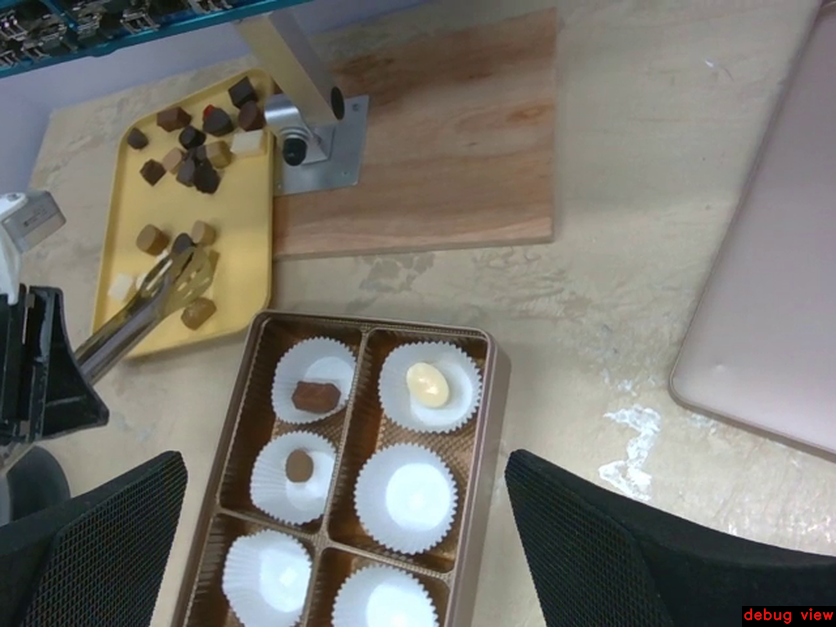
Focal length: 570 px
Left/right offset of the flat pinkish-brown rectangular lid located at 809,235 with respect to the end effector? right by 29.5 cm
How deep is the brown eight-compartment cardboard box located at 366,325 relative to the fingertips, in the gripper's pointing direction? roughly 23.0 cm
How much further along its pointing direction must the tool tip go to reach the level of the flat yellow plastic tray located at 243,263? roughly 35.6 cm
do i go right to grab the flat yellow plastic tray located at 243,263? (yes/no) no
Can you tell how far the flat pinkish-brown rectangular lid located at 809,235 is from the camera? roughly 35.8 cm
